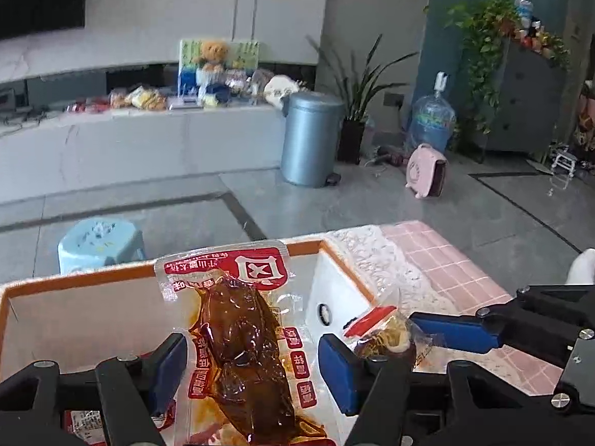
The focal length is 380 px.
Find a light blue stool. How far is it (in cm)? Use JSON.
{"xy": [100, 243], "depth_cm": 97.2}
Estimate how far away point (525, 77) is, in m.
2.041
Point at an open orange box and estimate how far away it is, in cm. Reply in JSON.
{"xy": [76, 286], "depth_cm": 28.5}
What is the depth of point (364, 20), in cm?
178.3
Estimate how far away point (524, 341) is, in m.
0.143
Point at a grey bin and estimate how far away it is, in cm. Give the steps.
Pixel: (311, 138)
Edge pixels: (284, 137), (338, 141)
Span in pixels = √((338 − 284)² + (141 − 137)²) = 54 px
Physical span ≈ 24.4 cm
Distance from the camera = focal length × physical span ÷ span in pixels = 380 × 24.4 ÷ 54 = 171.7 cm
